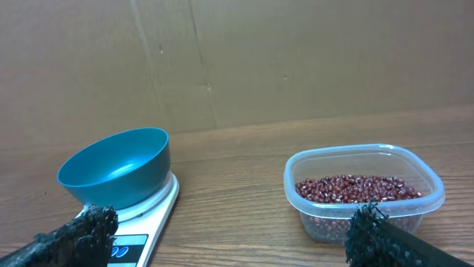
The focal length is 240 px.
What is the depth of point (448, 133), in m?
0.445
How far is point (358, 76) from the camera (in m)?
0.549
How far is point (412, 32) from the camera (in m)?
0.498
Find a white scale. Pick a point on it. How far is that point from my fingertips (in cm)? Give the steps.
Where the fingertips would meet: at (234, 220), depth ≈ 9.5 cm
White scale: at (142, 218), depth ≈ 34.6 cm
Ahead = object depth - fingertip depth = 34.6 - 9.5 = 25.1 cm
Right of the fingertips ≈ -13.3 cm
Down from the fingertips ≈ 8.9 cm
Distance = √(ahead² + right² + down²) = √(25.1² + (-13.3)² + 8.9²) = 29.8 cm
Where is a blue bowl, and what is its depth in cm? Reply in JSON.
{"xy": [127, 156], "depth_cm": 45.2}
